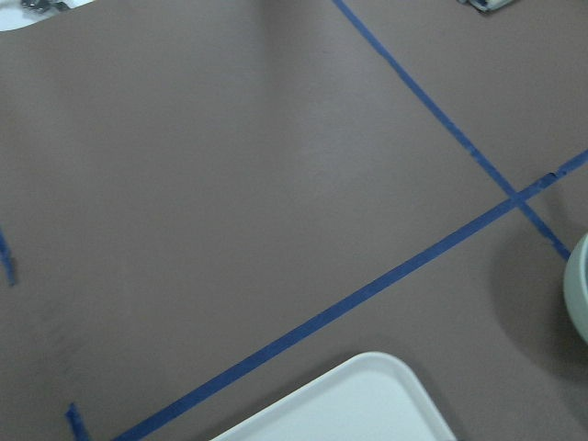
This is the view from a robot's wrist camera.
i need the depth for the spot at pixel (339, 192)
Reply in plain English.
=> About 37.8 centimetres from the camera.
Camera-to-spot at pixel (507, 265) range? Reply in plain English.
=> Close to 35.8 centimetres.
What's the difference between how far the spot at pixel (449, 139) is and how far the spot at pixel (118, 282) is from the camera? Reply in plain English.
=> 6.5 centimetres farther.
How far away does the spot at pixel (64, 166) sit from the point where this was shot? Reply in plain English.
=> I'd estimate 37.6 centimetres.
